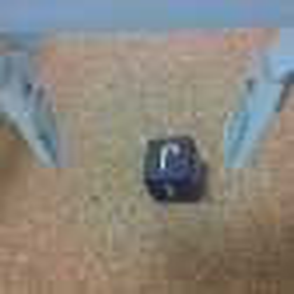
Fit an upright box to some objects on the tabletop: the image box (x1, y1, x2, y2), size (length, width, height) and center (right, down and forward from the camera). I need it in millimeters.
1. purple cube: [144, 136, 200, 203], [36, 35, 32], [20, 18, 270] mm

